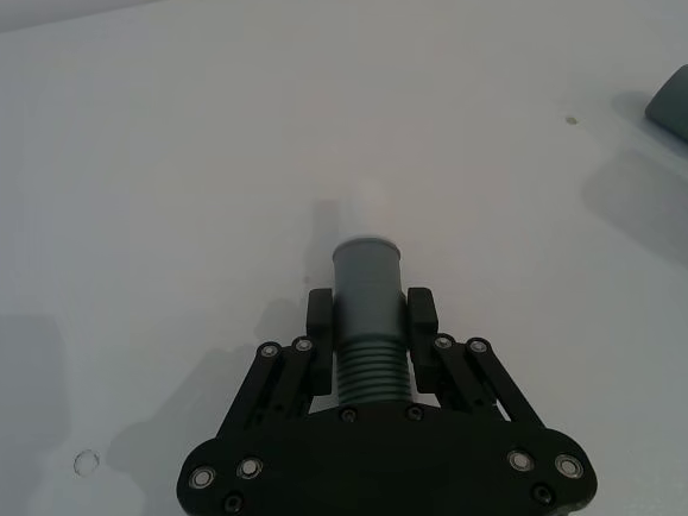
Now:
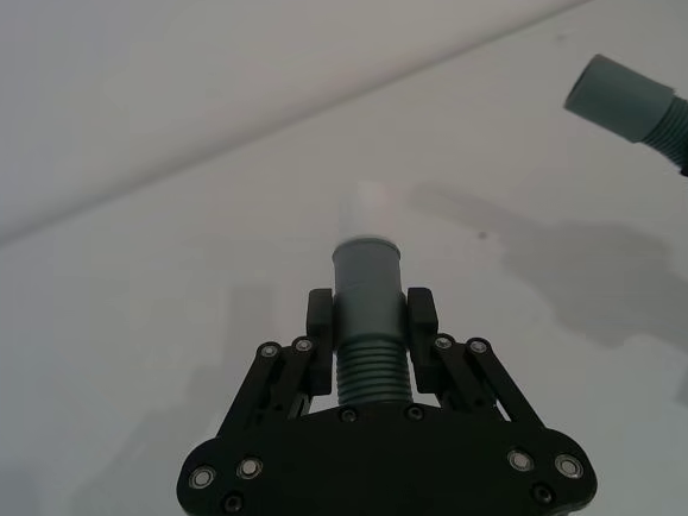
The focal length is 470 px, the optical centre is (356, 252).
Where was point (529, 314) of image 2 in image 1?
[617, 214]
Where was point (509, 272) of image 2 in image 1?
[598, 164]
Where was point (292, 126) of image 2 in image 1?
out of view
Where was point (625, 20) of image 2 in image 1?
out of view
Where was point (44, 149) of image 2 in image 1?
out of view
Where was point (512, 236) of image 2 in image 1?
[606, 125]
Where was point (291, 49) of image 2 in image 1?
out of view
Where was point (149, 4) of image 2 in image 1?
out of view
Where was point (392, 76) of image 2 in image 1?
out of view
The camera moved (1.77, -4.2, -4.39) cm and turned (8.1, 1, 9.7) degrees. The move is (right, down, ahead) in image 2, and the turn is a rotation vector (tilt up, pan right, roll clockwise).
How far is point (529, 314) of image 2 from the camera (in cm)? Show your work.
In image 1: (617, 214)
Lens distortion: small
Corrected for the turn = (617, 214) rotated by (-8.1, -1, -9.7) degrees = (600, 238)
Shift in y = 238 − 314 = -76 px
Pixels from centre = 238 − 252 = -14 px
Depth = (focal length × move down − pixels from centre × move ahead) ÷ shift = (470 × (-4.2) − (-14) × (-4.39)) ÷ (-76) = (-1974 − 61.46) ÷ (-76) = -2035.46 ÷ (-76) = 26.8 cm
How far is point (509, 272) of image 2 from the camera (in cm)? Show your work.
In image 1: (598, 164)
Lens distortion: small
Corrected for the turn = (598, 164) rotated by (-8.1, -1, -9.7) degrees = (570, 194)
Shift in y = 194 − 272 = -78 px
Pixels from centre = 194 − 252 = -58 px
Depth = (focal length × move down − pixels from centre × move ahead) ÷ shift = (470 × (-4.2) − (-58) × (-4.39)) ÷ (-78) = (-1974 − 254.62) ÷ (-78) = -2228.62 ÷ (-78) = 28.6 cm
